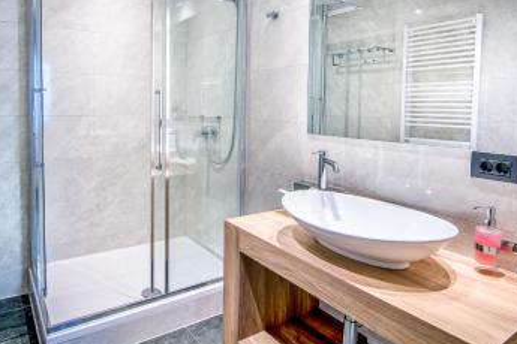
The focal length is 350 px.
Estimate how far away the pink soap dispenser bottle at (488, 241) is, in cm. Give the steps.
Opposite edges: (488, 205), (488, 268)
Actual size ≈ 19.8 cm
Size in the image = 268 − 205 = 63 px
Depth = focal length × actual size ÷ size in the image = 350 × 19.8 ÷ 63 = 110.0 cm
